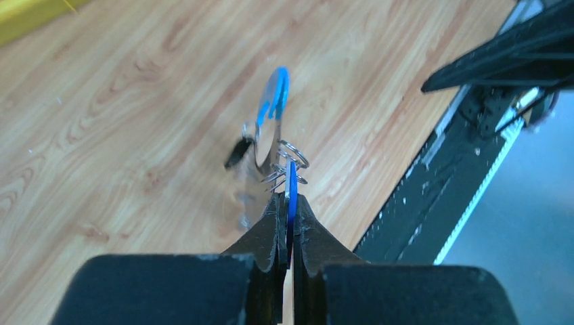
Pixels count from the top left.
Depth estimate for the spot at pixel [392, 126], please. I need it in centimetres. Approx. 43.5 centimetres
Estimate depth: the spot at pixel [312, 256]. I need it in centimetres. Approx. 7.4 centimetres
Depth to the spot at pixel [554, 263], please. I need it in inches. Approx. 19.8 inches
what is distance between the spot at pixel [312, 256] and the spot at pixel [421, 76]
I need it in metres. Approx. 0.451 metres
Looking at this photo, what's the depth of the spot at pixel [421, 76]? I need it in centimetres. Approx. 44.8 centimetres
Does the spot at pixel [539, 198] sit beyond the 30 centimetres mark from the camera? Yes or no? Yes
